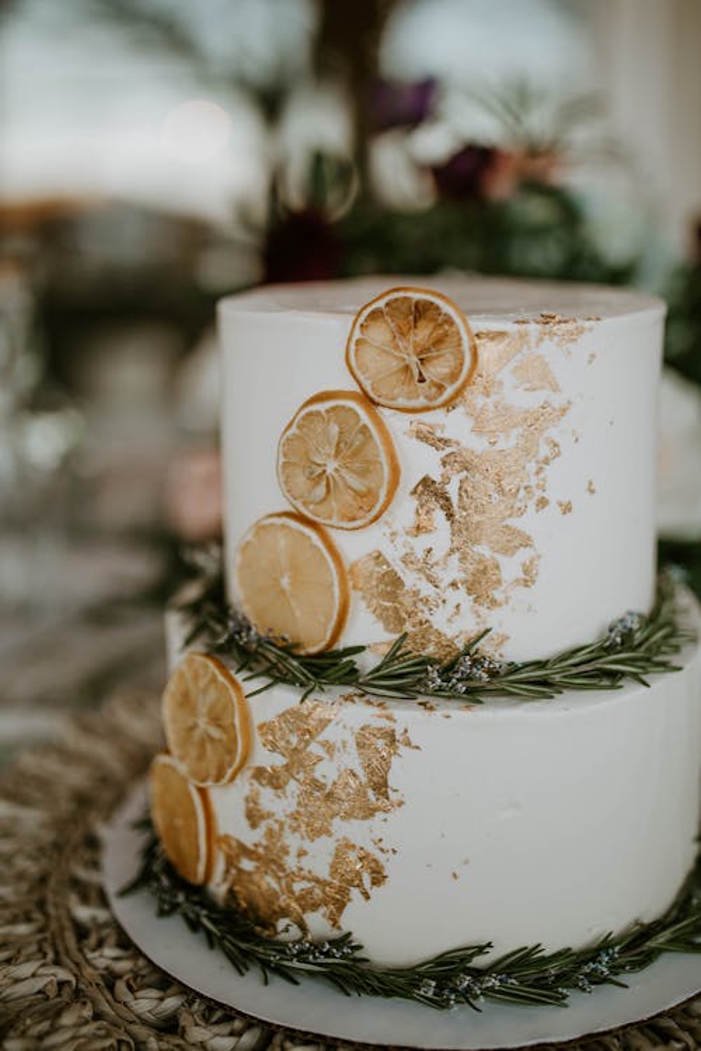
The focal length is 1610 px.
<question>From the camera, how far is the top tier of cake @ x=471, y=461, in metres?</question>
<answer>About 0.551 metres</answer>
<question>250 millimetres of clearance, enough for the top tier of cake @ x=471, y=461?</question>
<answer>Yes</answer>
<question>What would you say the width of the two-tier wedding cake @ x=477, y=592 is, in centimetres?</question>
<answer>About 23.8 centimetres</answer>
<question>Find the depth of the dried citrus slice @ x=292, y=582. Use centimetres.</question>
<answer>About 57.3 centimetres</answer>
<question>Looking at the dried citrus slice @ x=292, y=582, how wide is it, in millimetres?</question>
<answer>About 51 millimetres</answer>
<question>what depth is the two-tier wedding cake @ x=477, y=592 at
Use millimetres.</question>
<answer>About 558 millimetres</answer>
